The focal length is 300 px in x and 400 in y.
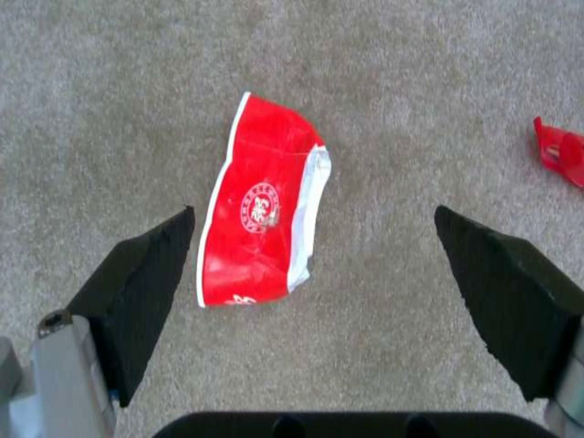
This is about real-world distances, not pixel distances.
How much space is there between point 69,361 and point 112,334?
1.0cm

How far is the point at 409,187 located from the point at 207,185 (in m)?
0.21

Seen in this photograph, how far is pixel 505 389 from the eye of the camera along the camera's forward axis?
302 millimetres

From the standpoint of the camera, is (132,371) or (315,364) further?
(315,364)

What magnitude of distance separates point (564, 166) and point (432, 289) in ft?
0.59

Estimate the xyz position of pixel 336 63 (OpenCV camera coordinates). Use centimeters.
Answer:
(5.0, -13.1, 33.4)

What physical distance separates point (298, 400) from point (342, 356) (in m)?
0.05

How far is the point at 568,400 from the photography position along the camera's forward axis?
0.07 m

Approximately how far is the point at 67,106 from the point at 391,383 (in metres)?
0.39

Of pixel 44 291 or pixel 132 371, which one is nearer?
pixel 132 371

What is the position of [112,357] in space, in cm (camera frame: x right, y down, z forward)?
(-4.5, 2.6, 7.4)

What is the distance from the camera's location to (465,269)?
10.7 centimetres

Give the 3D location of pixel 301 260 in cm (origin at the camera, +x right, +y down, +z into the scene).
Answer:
(0.8, 2.6, 25.1)

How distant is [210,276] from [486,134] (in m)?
0.33

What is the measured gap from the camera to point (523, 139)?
1.126 ft

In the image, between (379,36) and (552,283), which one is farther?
(379,36)

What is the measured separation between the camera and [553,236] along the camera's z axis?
33.0 cm

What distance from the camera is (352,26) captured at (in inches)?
13.52

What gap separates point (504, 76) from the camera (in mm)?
353

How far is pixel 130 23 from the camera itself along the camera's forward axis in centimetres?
32.1

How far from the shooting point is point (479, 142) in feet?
1.11
